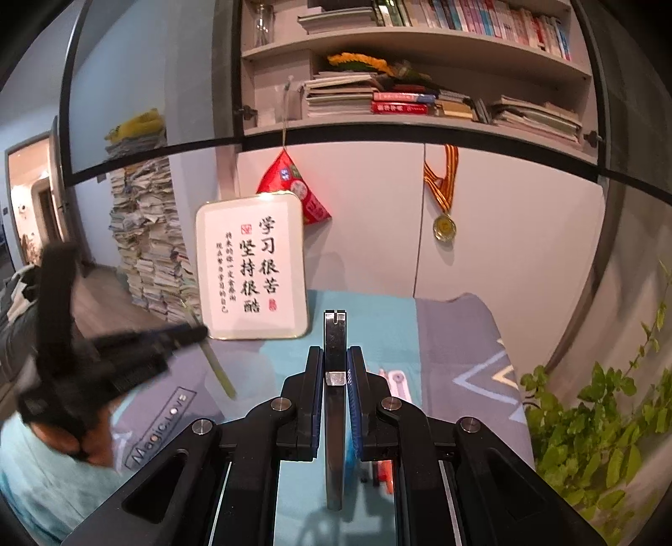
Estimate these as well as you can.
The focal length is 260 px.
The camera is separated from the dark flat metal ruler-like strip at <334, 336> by 120 mm.
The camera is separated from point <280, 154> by 574 mm.
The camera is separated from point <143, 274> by 1187 mm.
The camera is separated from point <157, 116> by 928 mm.
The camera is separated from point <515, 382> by 298 mm.
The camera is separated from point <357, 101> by 532 mm.
